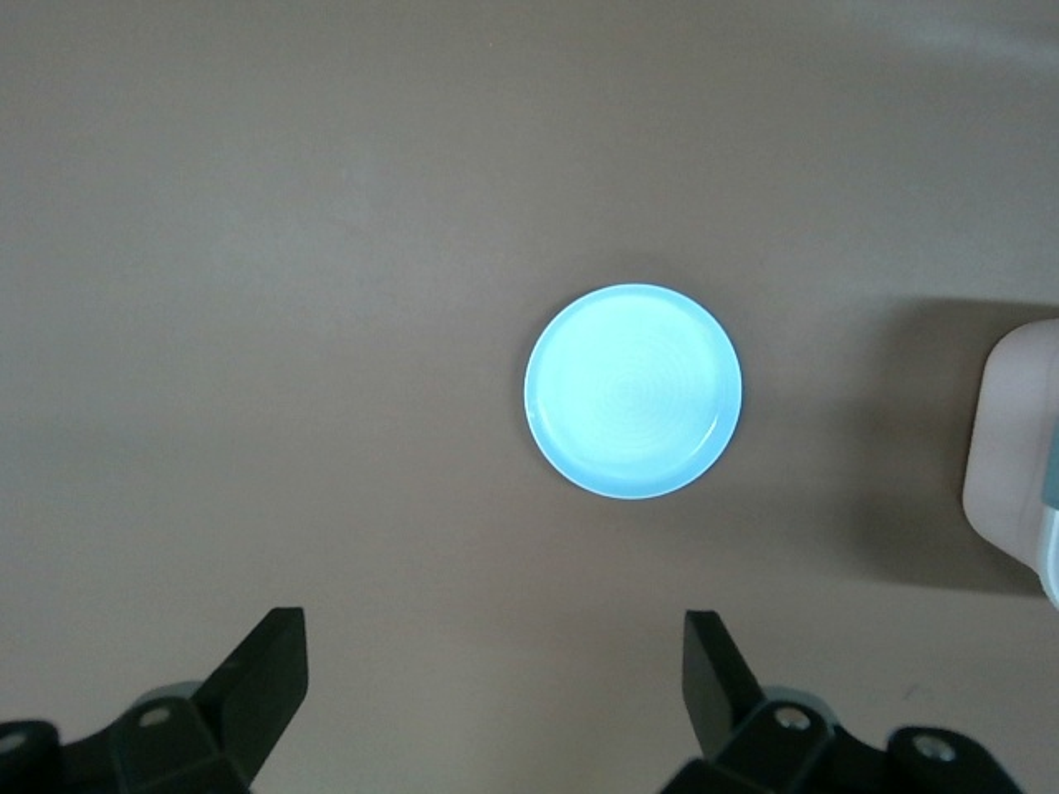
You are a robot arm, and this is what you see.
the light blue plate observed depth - 22.2 in
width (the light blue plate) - 7.3 in
